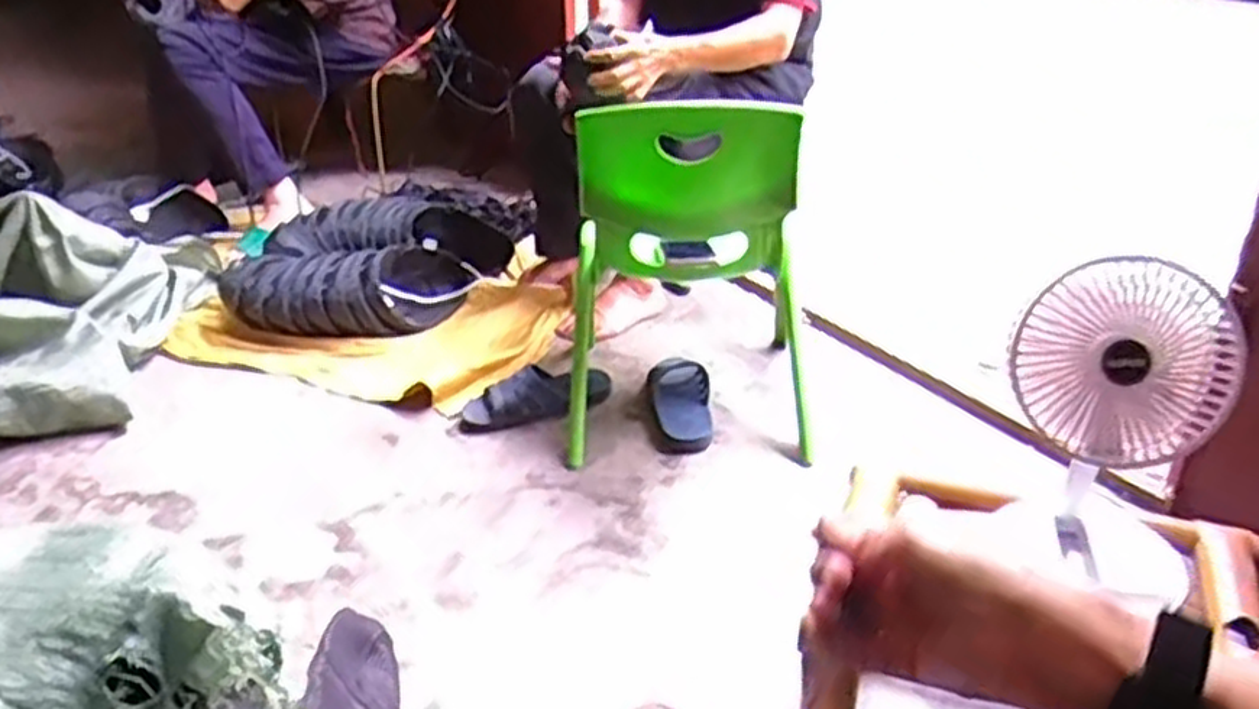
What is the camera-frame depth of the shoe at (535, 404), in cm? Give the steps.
Edge pixels: (460, 414), (611, 380)
True size across the line of sight ≈ 24.4 cm
Size in pixels = √((611 - 460)² + (414 - 380)²) = 155 px
Focal length ≈ 970 px
Depth = focal length × true size / size in pixels = 970 × 24.4 / 155 = 152.7 cm
